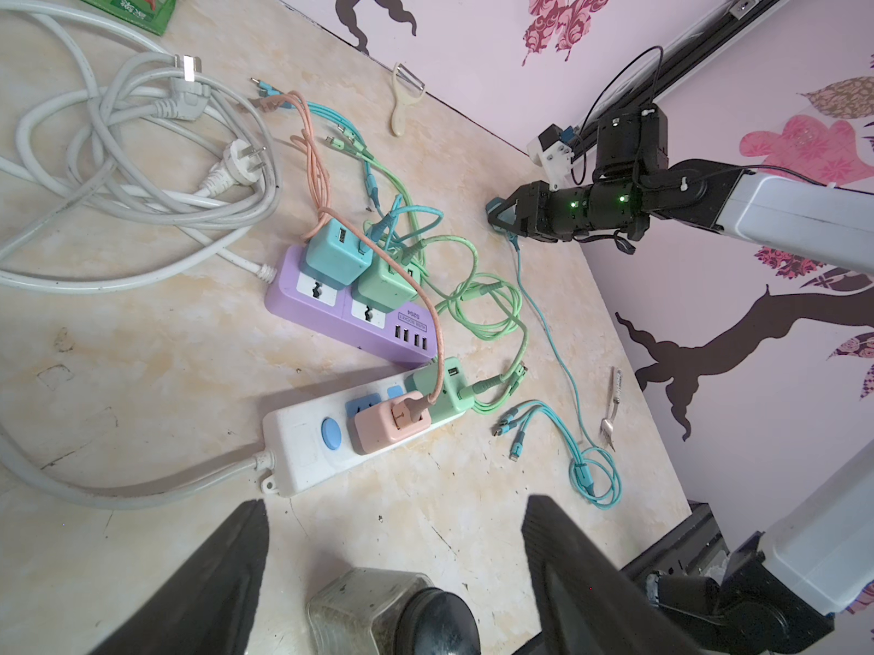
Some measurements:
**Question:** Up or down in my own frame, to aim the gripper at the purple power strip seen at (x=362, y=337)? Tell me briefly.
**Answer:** The gripper should go down.

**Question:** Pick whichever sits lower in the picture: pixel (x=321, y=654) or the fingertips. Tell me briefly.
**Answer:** In the picture, pixel (x=321, y=654) appears lower than the fingertips.

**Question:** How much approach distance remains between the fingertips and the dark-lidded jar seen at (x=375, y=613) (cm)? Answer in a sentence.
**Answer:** Along the gripper's pointing direction, the dark-lidded jar seen at (x=375, y=613) lies ahead of the fingertips by 3.8 cm.

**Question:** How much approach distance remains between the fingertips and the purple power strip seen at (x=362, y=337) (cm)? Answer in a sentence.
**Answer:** Along the gripper's pointing direction, the purple power strip seen at (x=362, y=337) lies ahead of the fingertips by 21.4 cm.

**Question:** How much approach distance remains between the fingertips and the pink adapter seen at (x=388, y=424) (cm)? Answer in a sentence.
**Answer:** Along the gripper's pointing direction, the pink adapter seen at (x=388, y=424) lies ahead of the fingertips by 11.7 cm.

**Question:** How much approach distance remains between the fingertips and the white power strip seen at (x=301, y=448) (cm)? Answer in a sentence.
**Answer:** Along the gripper's pointing direction, the white power strip seen at (x=301, y=448) lies ahead of the fingertips by 11.6 cm.

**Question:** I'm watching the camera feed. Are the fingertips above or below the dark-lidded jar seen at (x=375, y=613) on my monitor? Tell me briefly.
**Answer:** The fingertips appear above the dark-lidded jar seen at (x=375, y=613) in the photo.

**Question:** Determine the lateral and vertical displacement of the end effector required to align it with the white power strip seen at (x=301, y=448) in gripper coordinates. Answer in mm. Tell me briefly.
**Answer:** Move 58 mm left and 94 mm down.

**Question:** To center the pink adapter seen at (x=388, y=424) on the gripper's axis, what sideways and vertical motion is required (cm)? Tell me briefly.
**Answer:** The gripper should go 0.1 cm left and 7.8 cm down.

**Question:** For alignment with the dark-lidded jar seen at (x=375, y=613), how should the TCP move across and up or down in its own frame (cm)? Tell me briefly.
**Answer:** Move the gripper 0.8 cm left and 11.8 cm down.

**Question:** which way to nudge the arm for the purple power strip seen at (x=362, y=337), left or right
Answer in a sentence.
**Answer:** Horizontally, the purple power strip seen at (x=362, y=337) is offset from the gripper to the left.

